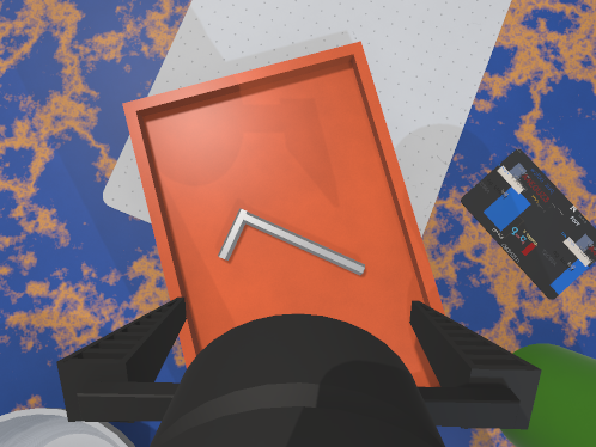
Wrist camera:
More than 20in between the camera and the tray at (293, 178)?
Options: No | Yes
No
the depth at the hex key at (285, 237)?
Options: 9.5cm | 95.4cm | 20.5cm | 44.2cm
20.5cm
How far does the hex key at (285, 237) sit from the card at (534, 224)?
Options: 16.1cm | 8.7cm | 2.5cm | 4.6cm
16.1cm
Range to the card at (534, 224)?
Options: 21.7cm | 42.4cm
21.7cm
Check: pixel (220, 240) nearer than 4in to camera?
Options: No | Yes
No
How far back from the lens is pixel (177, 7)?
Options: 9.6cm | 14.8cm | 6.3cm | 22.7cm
22.7cm
